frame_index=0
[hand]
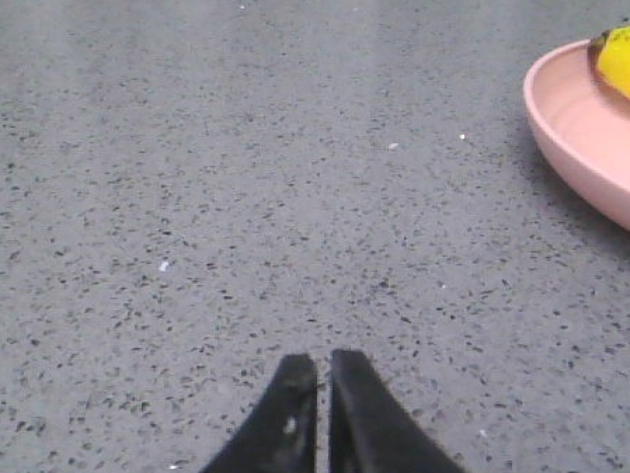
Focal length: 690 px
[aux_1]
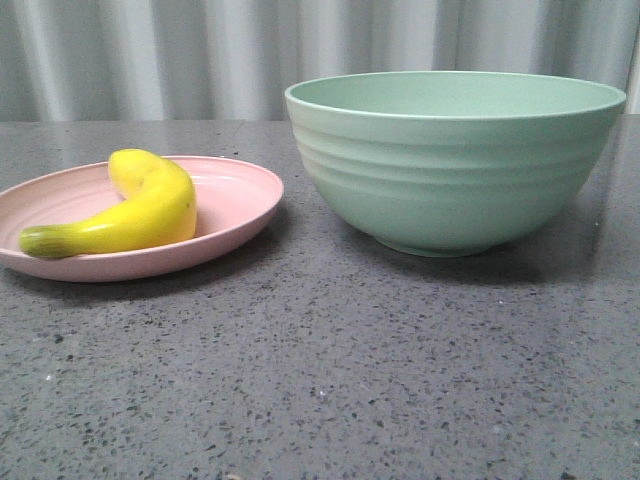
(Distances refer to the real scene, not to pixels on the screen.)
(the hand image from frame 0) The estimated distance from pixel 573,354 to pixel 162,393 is 0.112 meters.
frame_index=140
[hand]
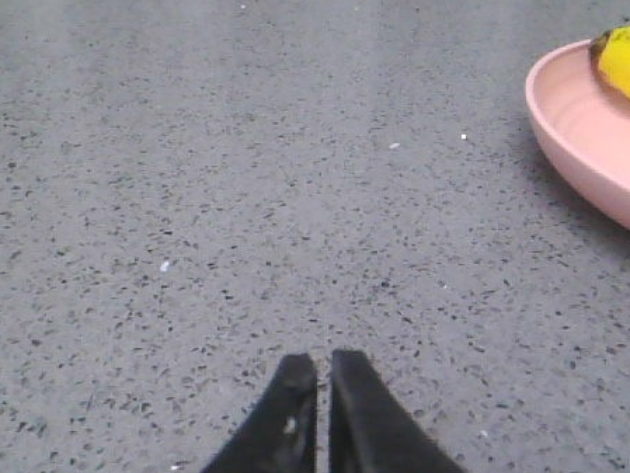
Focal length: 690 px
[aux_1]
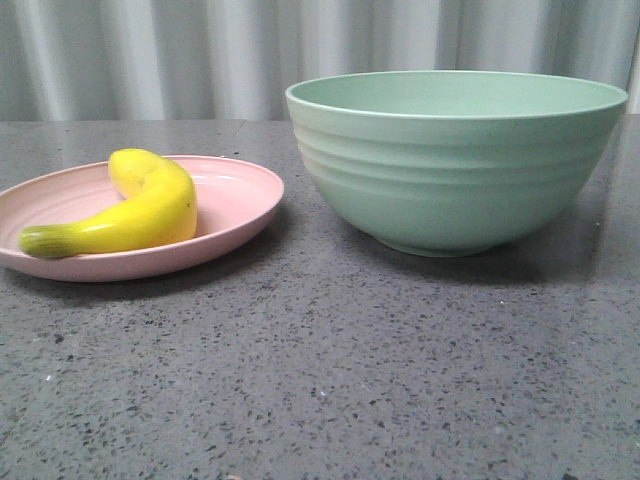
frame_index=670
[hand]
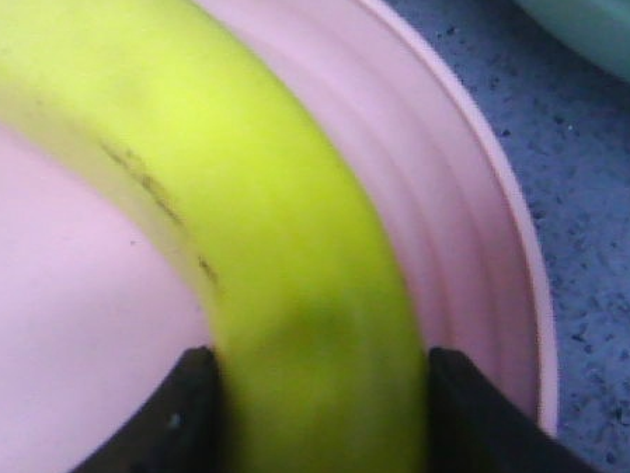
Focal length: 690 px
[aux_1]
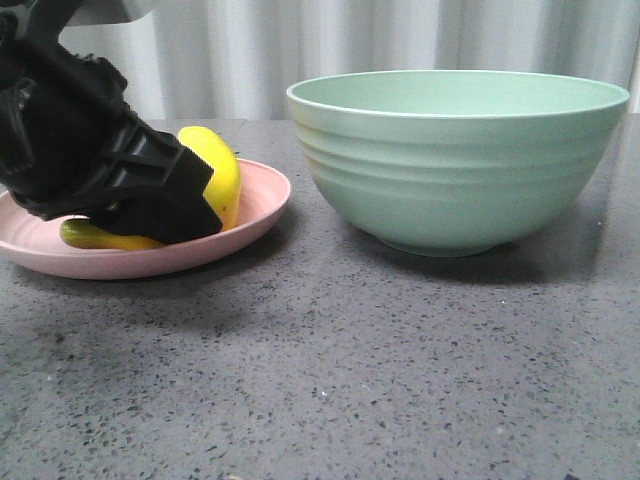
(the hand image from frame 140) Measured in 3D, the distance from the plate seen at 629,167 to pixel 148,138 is 0.196 meters.
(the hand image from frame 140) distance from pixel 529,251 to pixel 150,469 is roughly 0.140 meters
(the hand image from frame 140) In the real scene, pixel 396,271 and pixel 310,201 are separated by 0.049 meters, point to point.
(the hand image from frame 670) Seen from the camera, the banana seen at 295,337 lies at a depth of 0.104 meters.
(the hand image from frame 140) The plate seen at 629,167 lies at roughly 0.277 meters from the camera.
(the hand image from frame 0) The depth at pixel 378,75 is 0.361 meters.
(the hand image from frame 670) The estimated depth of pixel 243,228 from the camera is 0.109 meters.
